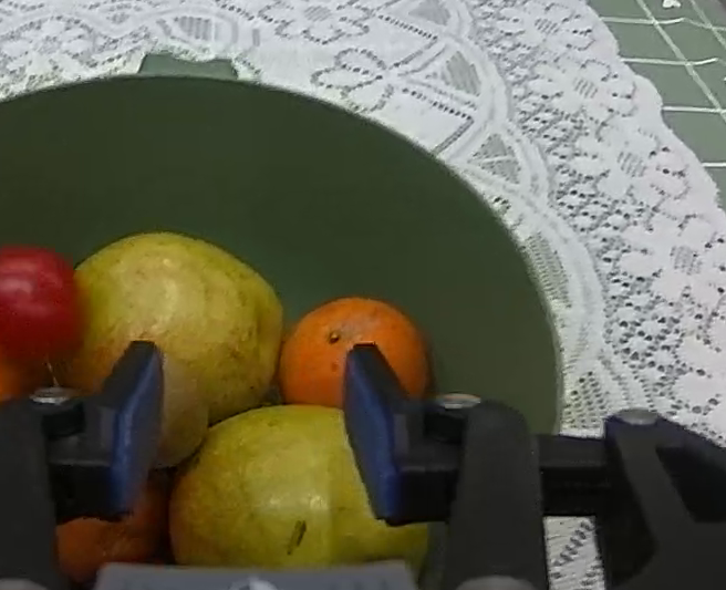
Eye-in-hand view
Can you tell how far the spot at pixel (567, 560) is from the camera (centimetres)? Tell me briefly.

About 23.6 cm from the camera.

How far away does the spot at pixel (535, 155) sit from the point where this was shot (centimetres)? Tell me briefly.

38.0 cm.

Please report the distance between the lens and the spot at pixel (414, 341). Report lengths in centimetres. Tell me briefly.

Maybe 23.5 cm.

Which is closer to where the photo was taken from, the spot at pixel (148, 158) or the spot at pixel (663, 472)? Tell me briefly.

The spot at pixel (663, 472) is closer to the camera.

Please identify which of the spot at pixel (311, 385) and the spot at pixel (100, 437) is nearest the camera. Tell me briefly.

That would be the spot at pixel (100, 437).

